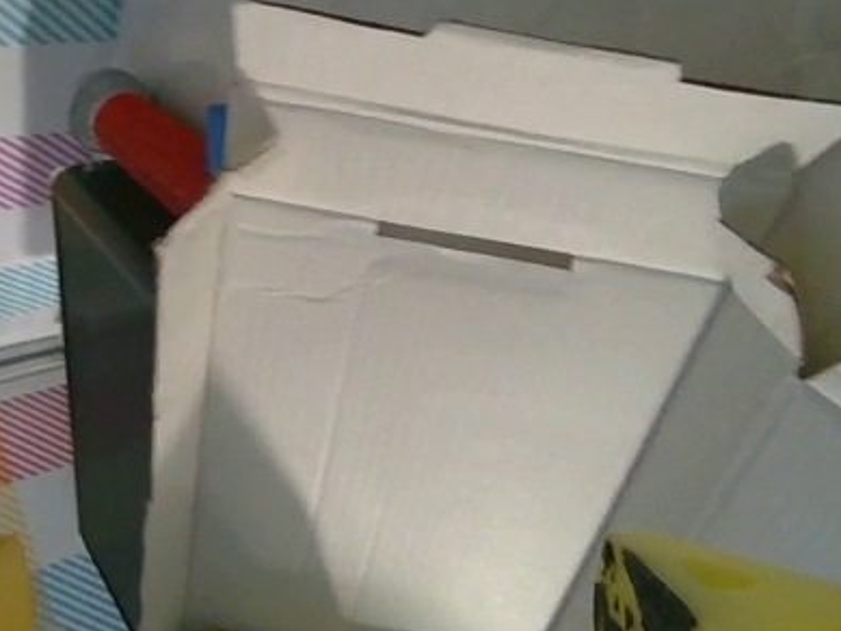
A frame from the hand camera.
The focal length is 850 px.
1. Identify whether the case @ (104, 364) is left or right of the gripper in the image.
Confirmed: left.
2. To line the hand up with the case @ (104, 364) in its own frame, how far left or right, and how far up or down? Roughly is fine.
The alignment correction needed for the case @ (104, 364) in the gripper frame is 11 cm to the left and 19 cm down.
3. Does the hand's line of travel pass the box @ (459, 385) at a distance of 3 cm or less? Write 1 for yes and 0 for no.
0
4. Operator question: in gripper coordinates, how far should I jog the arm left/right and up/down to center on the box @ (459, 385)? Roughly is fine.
In the gripper frame, pointing the fingers straight at the box @ (459, 385) calls for a shift of 4 cm to the right and 6 cm down.
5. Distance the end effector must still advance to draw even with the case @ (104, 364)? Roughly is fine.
Roughly 33 cm.
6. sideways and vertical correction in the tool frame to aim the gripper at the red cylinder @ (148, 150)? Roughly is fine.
Shift 8 cm to the left and 7 cm down.
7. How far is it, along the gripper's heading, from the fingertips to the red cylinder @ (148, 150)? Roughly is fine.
35 cm more.
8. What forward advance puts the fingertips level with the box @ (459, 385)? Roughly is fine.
About 13 cm.
